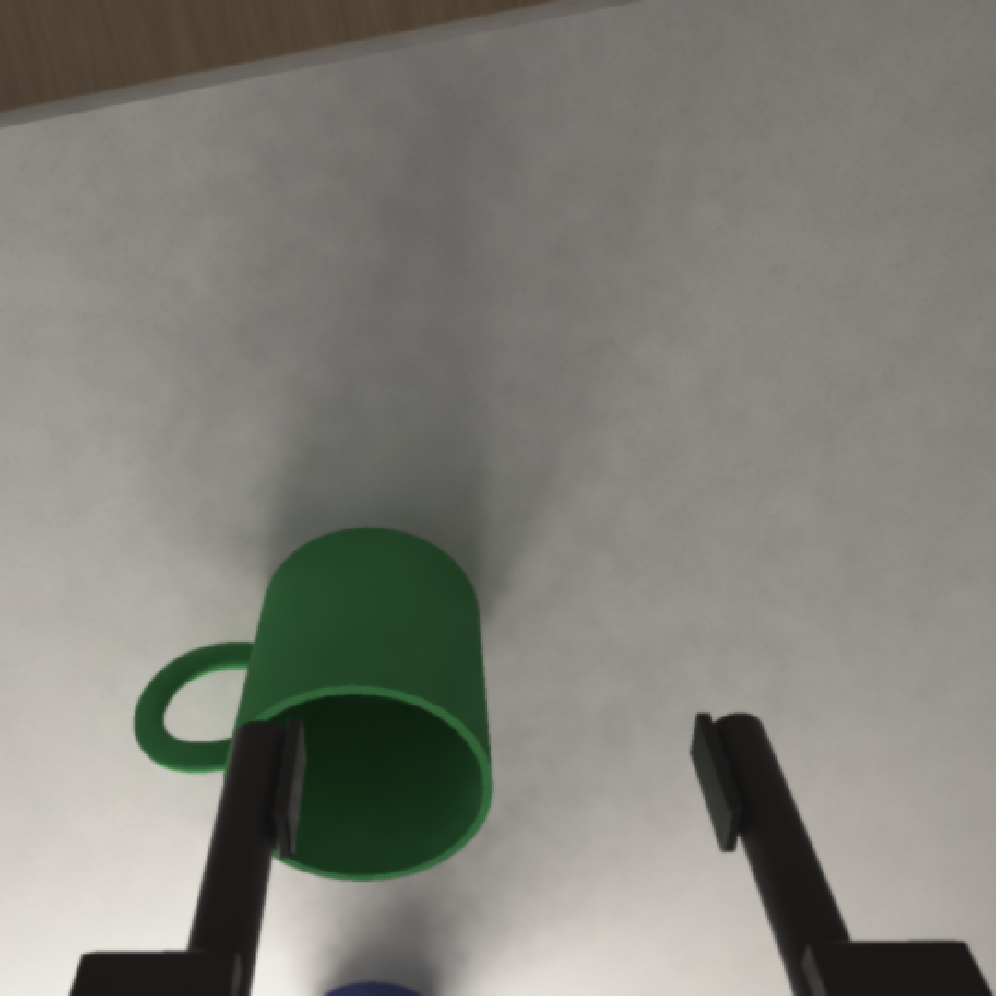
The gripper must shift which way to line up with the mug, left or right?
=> Left
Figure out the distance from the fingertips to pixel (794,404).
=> 22.3 cm
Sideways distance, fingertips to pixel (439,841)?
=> Left: 0.7 cm
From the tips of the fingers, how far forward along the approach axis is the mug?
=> 15.7 cm
